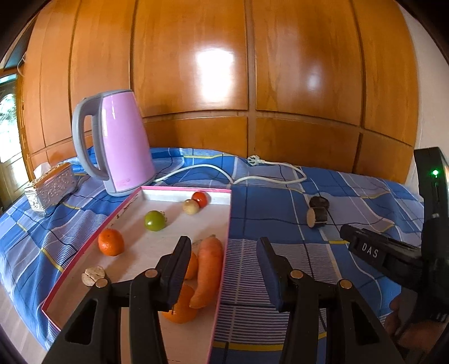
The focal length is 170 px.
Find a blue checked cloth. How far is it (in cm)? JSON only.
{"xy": [258, 210], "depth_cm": 29.9}
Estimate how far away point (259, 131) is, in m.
0.471
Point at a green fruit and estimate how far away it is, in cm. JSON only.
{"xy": [155, 219], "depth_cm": 23.4}
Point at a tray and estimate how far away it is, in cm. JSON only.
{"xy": [145, 251], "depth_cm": 21.1}
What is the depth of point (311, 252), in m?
0.211
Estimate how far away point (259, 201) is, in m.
0.316
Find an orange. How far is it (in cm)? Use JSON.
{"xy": [111, 244], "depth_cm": 18.1}
